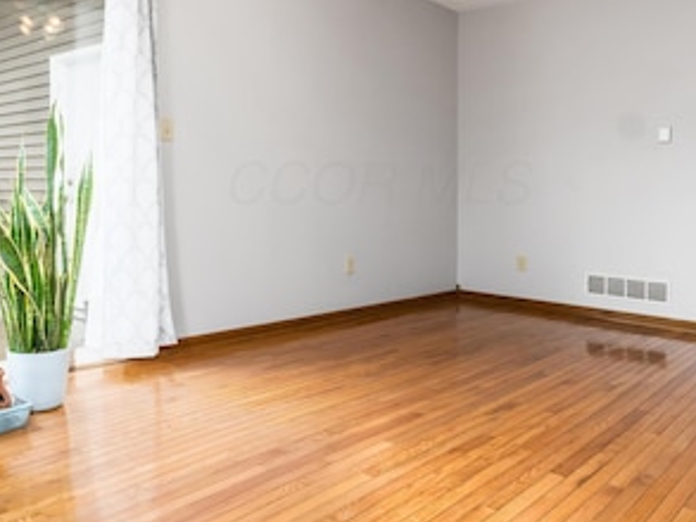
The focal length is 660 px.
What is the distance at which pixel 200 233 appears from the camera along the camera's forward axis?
420cm

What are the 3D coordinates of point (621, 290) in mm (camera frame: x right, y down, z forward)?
(2223, 218, 5294)

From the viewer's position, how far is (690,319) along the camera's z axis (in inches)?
194

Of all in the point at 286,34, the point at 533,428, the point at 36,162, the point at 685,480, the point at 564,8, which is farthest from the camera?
the point at 564,8

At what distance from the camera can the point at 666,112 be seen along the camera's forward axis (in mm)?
4924

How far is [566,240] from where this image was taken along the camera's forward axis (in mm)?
5583

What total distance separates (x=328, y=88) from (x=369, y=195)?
95 centimetres

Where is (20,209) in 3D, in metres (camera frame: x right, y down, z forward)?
(-1.43, -0.24, 2.96)

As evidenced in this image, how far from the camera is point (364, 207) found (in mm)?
5363

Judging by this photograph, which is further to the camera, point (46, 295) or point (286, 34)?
point (286, 34)

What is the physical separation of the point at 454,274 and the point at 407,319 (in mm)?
1211

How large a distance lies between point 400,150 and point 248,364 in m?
2.52

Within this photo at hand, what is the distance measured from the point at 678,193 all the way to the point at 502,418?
2.94m

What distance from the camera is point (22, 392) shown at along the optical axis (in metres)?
3.11

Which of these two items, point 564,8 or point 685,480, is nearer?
point 685,480

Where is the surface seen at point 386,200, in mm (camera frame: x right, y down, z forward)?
(335, -537, 5549)

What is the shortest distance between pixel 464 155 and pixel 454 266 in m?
1.08

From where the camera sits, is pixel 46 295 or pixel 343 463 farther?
pixel 46 295

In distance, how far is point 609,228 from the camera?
5321mm

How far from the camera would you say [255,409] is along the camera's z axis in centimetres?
313

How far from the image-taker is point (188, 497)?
227 centimetres

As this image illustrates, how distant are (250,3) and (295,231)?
162 centimetres

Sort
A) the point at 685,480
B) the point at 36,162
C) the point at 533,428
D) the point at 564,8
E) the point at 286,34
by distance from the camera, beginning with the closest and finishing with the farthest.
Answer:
1. the point at 685,480
2. the point at 533,428
3. the point at 36,162
4. the point at 286,34
5. the point at 564,8
